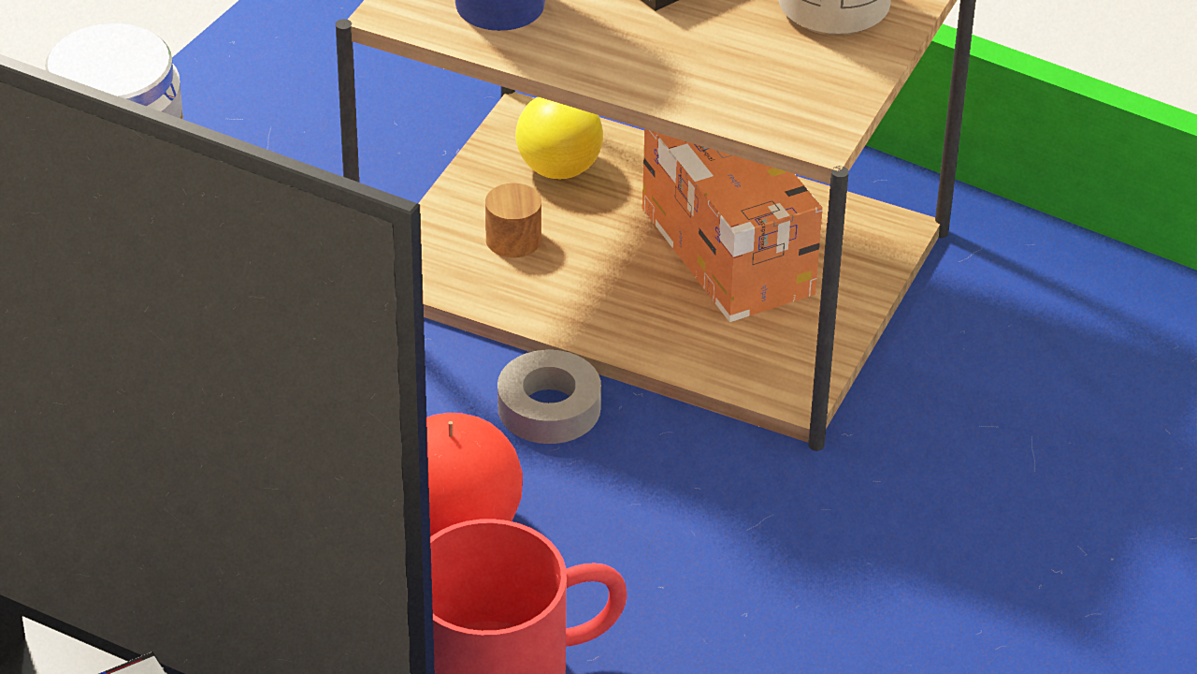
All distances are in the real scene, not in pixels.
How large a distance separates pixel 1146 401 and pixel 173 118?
2.508 feet

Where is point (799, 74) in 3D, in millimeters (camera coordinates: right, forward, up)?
(115, 1801, 151)

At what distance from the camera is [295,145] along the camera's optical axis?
6.831 feet

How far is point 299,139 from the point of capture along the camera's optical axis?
2087 millimetres

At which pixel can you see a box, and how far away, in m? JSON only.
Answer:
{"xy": [733, 224], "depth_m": 1.900}

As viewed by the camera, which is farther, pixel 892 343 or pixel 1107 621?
pixel 892 343

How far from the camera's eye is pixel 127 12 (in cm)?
366.3

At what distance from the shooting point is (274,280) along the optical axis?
139.3cm

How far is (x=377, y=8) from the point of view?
1841mm

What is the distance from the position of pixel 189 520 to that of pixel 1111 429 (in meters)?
0.62

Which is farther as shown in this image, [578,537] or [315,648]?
[578,537]

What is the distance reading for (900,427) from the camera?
6.208 ft

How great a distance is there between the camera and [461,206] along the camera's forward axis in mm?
2021

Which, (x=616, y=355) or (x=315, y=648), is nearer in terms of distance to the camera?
(x=315, y=648)

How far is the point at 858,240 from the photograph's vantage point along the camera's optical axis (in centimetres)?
200.2

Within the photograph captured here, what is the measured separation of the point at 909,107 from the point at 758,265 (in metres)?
0.20

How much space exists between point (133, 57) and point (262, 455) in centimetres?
57.2

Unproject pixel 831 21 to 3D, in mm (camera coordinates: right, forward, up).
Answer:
(135, 1814, 183)
